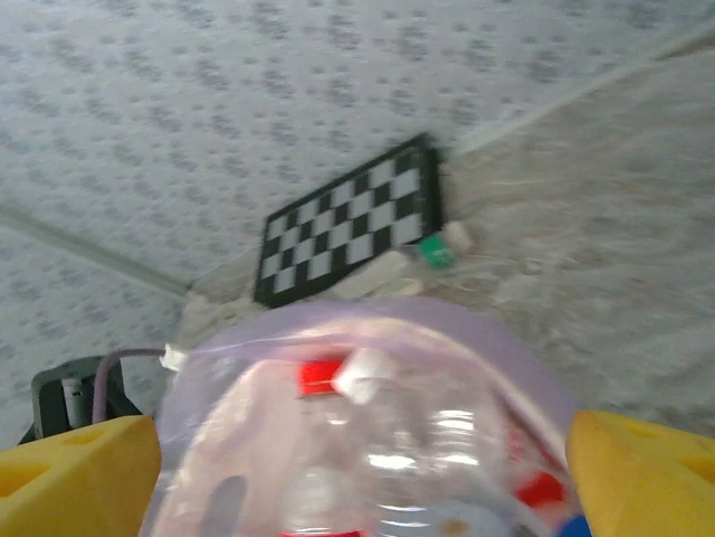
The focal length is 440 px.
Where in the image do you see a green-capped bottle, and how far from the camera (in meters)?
[436, 252], 0.533 meters

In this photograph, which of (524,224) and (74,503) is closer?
(74,503)

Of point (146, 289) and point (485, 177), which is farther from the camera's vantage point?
point (146, 289)

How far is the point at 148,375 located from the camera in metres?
0.950

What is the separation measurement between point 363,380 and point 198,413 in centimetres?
11.1

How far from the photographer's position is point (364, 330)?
0.207 m

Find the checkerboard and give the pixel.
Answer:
[348,229]

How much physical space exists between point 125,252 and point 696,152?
1002 millimetres

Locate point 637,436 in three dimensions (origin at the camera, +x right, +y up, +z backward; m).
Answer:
(0.052, -0.031, -0.081)

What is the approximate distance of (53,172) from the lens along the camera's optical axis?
74.1 centimetres

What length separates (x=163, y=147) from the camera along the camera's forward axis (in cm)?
68.9

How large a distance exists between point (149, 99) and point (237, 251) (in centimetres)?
39.2

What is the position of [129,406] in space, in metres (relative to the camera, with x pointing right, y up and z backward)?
(-0.220, -0.132, -0.414)

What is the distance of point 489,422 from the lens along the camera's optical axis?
0.171 meters

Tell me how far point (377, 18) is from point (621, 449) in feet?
1.773

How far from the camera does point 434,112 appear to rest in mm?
620

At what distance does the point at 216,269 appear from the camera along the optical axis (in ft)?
3.236

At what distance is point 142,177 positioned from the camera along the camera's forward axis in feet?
2.455

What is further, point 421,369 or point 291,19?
point 291,19
